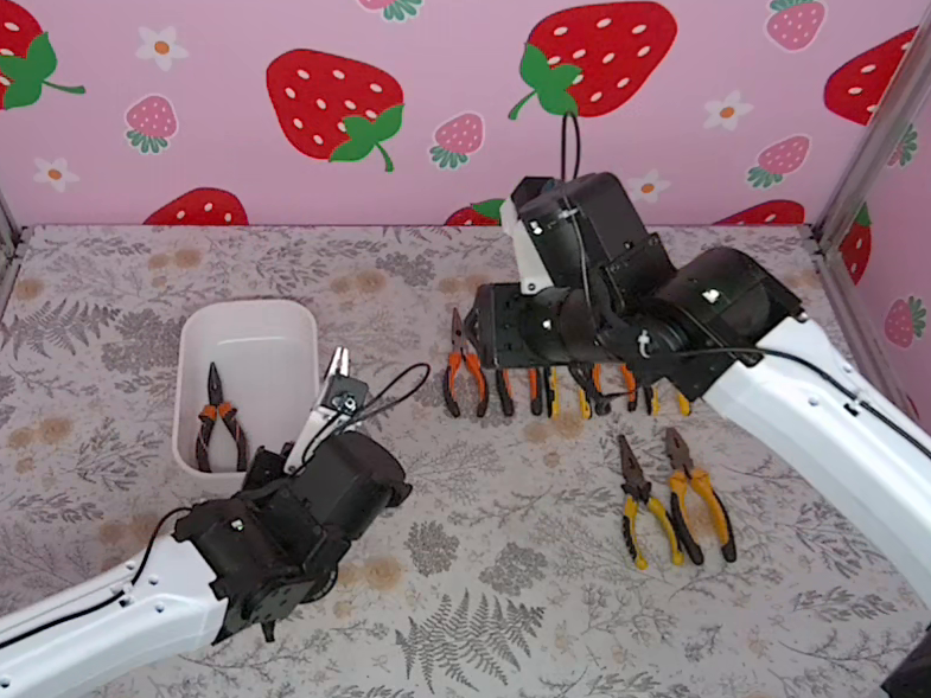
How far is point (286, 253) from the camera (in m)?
1.213
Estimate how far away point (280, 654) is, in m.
0.866
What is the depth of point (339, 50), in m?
1.057
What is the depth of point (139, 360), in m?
1.094
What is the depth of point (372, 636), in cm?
87.8
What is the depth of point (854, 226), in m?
1.222
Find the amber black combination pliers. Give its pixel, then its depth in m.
(684, 478), 0.973 m
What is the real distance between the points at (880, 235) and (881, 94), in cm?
19.1
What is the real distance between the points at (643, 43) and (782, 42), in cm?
16.9
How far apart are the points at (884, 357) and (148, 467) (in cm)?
96.1
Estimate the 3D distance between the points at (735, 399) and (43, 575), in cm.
73.5
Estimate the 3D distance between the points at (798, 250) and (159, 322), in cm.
89.4
